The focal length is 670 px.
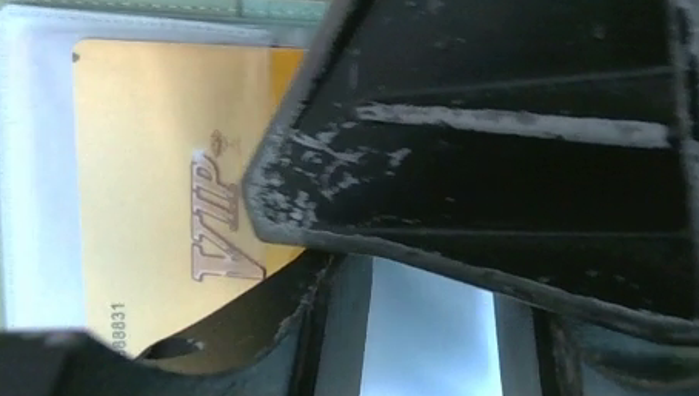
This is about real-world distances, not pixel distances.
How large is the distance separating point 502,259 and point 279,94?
7.6 centimetres

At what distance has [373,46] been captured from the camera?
91 mm

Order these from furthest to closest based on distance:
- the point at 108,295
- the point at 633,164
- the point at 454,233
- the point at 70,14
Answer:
the point at 108,295 → the point at 70,14 → the point at 454,233 → the point at 633,164

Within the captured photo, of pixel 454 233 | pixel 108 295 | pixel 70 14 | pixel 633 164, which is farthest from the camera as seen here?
pixel 108 295

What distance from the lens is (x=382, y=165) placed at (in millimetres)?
99

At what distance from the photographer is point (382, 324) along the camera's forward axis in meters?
0.168

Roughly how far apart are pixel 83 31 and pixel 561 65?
10.8 centimetres

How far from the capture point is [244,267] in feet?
0.532

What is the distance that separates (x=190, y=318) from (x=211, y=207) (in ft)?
0.093

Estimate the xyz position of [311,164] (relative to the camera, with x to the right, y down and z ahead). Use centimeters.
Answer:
(-0.6, -0.6, 10.7)

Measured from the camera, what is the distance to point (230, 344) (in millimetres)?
75

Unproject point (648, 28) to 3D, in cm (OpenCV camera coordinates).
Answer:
(3.3, -1.9, 6.9)

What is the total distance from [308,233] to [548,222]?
0.043 m

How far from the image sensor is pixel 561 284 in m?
0.083

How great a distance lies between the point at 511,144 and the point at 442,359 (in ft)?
0.325

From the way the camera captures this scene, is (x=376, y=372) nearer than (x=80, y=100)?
No

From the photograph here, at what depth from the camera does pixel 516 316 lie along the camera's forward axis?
0.109 meters

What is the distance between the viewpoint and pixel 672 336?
72mm

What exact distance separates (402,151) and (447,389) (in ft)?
0.319

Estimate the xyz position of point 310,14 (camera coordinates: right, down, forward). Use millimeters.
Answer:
(-8, -40, 144)

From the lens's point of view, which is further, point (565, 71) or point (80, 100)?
point (80, 100)

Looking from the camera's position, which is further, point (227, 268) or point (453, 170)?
point (227, 268)

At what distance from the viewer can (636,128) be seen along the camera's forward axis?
72mm
